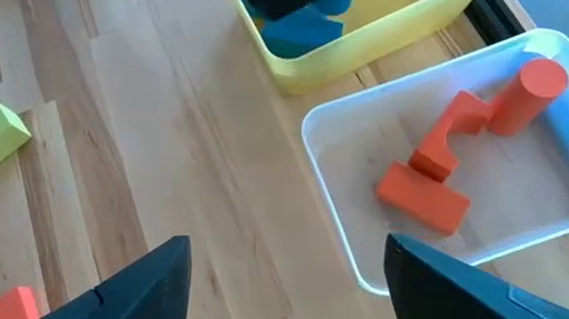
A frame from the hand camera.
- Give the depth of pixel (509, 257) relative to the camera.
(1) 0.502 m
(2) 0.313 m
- 2
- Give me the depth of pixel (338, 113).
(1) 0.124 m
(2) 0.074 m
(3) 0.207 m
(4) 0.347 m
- 4
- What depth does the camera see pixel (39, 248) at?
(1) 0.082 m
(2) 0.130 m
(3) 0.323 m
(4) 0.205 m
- 3
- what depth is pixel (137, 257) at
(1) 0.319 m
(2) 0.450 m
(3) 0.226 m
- 1
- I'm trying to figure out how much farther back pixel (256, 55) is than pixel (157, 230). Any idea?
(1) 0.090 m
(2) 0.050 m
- 2
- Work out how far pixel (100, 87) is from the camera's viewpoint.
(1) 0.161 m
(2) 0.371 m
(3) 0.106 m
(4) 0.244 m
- 2
